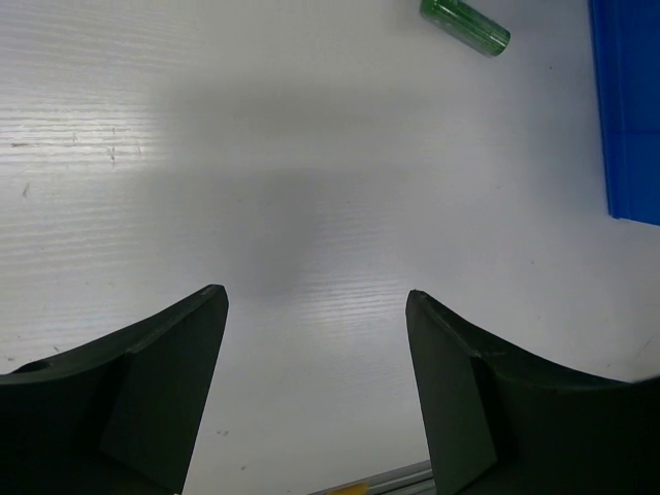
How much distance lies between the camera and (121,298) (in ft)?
0.845

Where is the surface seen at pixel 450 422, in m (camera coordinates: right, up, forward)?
(0.029, -0.041, 0.096)

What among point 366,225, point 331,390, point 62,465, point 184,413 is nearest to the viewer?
point 62,465

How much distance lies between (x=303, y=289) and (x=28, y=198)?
0.584ft

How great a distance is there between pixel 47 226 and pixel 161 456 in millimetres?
196

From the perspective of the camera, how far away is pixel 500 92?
1.035 feet

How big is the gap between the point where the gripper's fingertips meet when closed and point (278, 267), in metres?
0.143

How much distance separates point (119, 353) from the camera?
0.272 ft

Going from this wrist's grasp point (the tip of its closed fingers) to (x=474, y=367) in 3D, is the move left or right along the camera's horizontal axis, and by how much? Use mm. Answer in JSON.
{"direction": "right", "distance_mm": 35}

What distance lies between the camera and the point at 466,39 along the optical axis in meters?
0.287

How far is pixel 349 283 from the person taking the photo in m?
0.312

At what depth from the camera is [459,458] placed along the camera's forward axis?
9.0 centimetres

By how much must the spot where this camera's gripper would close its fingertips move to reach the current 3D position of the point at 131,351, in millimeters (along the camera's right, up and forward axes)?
(-36, -4, -65)

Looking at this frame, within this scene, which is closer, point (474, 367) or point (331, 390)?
point (474, 367)

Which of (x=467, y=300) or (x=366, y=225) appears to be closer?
(x=366, y=225)

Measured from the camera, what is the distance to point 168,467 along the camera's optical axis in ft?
0.330

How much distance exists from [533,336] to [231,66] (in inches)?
14.31

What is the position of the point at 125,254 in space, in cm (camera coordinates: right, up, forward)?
(-12.8, -0.2, 25.2)

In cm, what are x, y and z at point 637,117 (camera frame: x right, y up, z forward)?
(25.2, 11.0, 32.7)

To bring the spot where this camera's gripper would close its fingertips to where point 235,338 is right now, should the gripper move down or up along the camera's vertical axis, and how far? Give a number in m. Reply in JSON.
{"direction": "down", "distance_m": 0.046}

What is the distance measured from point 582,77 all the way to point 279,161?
27.1cm

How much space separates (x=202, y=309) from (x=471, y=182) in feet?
0.872

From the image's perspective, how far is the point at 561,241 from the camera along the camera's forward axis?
14.96 inches

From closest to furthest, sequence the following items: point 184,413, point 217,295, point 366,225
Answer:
point 184,413, point 217,295, point 366,225

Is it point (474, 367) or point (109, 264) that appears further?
point (109, 264)

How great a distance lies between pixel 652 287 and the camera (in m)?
0.445

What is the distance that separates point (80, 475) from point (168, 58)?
0.750ft
